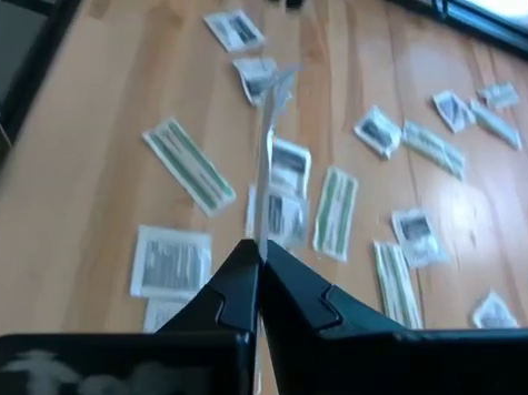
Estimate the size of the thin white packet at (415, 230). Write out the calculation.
Actual size ~ 5.6 cm
Edge pixels: (406, 210), (429, 263)
Apparent size = sqrt((429 - 406)**2 + (263 - 210)**2) = 58 px
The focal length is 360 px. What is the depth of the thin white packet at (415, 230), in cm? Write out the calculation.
Distance = focal length * actual size / apparent size = 360 * 5.6 / 58 = 34.8 cm
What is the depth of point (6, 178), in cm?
25.3
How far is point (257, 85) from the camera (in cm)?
37.1
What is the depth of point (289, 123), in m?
0.365
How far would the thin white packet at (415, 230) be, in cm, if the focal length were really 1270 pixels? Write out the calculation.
Distance = focal length * actual size / apparent size = 1270 * 5.6 / 58 = 122.6 cm
